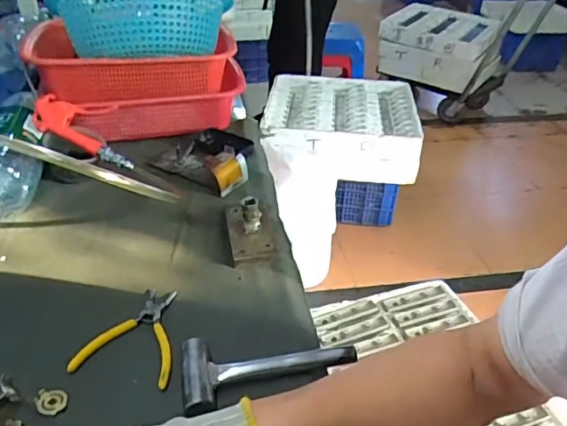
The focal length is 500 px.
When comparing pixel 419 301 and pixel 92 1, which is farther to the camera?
pixel 419 301

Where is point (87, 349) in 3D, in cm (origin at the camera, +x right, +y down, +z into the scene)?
(-21.0, 14.6, 53.8)

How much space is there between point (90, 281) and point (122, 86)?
384mm

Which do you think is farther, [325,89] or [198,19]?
[325,89]

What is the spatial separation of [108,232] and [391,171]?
1.17 m

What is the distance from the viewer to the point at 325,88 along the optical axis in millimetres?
2034

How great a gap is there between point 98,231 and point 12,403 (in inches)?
10.89

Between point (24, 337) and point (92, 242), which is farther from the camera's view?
point (92, 242)

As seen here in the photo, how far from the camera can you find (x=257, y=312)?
577 millimetres

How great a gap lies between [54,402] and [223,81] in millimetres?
602

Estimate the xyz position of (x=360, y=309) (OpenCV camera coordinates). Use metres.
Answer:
(0.173, 0.216, 1.122)

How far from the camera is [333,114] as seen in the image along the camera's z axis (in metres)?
1.84

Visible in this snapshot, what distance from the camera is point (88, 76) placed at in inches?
33.08

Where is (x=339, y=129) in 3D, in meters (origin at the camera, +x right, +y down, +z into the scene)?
(0.193, -0.286, 1.722)

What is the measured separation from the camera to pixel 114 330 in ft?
1.83

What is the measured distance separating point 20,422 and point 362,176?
137.5cm

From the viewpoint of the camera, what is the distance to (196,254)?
665 millimetres

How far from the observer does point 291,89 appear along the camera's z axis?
1.97 metres

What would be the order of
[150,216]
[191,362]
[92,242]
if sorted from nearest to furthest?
[191,362]
[92,242]
[150,216]

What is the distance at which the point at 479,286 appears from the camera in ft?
5.70

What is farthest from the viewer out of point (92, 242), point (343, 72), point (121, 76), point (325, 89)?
point (343, 72)

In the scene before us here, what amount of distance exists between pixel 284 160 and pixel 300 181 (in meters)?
0.18

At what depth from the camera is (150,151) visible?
86.6 cm
